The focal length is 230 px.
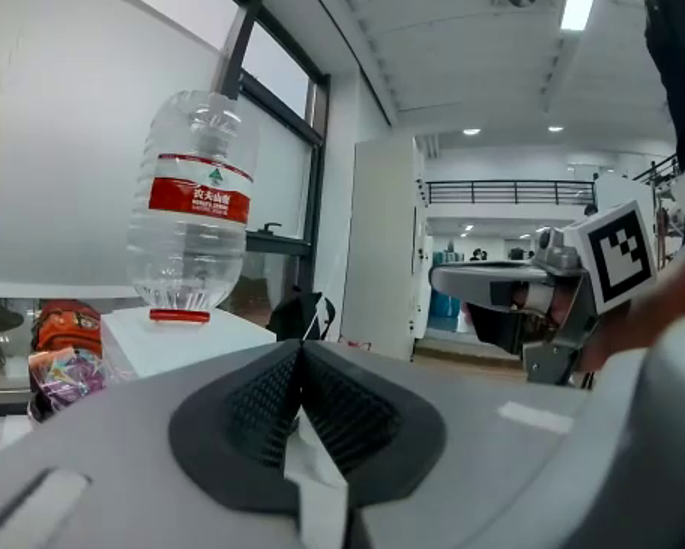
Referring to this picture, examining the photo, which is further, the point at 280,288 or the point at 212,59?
the point at 280,288

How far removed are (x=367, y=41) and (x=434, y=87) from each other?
3.072 ft

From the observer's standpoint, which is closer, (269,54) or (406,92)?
(269,54)

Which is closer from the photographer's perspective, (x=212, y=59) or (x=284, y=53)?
(x=212, y=59)

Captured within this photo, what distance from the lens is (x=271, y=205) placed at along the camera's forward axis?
1.207m

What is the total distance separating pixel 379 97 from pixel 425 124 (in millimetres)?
718

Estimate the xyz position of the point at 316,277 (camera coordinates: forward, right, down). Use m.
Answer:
(1.589, -0.181, 0.023)

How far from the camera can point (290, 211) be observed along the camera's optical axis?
139.1 centimetres

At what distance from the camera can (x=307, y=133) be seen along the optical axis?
1.311 m

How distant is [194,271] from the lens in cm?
32.7

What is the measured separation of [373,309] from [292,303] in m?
0.524

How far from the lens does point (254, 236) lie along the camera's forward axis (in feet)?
3.549

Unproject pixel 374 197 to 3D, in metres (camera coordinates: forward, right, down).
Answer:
(1.399, 0.215, -0.480)

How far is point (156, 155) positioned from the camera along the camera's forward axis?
10.40 inches

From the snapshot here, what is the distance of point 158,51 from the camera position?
431mm

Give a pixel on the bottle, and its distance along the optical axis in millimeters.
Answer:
(193, 215), 302 millimeters

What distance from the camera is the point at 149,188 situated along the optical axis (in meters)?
0.269

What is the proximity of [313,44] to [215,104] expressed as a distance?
5.224 ft
